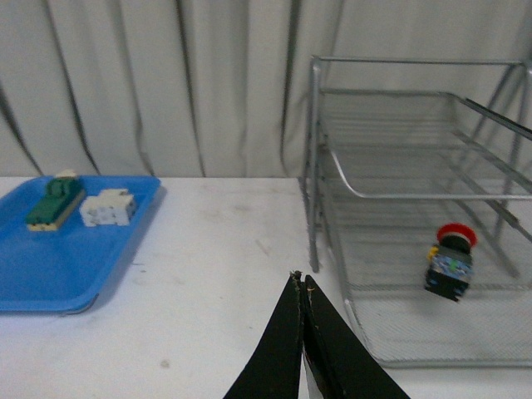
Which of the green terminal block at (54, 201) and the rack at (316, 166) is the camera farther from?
The green terminal block
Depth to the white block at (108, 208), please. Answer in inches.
20.8 in
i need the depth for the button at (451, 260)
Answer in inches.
11.8 in
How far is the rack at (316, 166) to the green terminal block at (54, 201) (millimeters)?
442 mm
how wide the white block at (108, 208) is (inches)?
3.3 in
